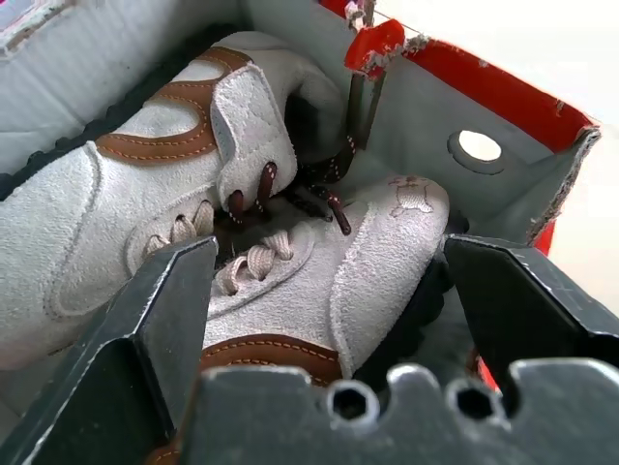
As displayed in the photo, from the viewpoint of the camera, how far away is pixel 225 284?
12.2 centimetres

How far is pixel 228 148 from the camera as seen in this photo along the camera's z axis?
0.139m

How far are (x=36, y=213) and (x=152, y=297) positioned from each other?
7.8 centimetres

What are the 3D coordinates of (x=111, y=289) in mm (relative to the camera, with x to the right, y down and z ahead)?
(-64, 19, 125)

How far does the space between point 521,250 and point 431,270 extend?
1.56 inches

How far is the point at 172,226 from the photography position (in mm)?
132

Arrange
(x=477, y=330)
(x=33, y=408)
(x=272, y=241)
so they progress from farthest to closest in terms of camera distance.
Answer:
(x=272, y=241) > (x=477, y=330) > (x=33, y=408)

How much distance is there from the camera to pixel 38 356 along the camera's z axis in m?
0.124

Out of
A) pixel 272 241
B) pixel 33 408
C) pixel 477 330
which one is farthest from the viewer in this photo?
pixel 272 241

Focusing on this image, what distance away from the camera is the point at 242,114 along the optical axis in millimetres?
138

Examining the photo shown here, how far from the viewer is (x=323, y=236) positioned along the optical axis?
133 millimetres

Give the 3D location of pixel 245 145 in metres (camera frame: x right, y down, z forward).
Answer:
(-0.021, -0.031, 0.138)

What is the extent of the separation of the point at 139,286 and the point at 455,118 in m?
0.118

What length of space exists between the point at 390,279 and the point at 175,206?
76 millimetres

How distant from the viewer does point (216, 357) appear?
0.356 ft

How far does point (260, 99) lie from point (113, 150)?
5.5cm

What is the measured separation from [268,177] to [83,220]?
6.2 cm

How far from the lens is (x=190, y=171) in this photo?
0.441 feet

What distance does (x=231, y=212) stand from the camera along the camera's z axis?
141mm

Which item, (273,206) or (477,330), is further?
(273,206)

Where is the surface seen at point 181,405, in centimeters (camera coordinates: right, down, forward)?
(-2.3, 3.2, 7.1)

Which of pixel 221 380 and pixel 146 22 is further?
pixel 146 22

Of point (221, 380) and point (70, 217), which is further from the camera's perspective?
point (70, 217)
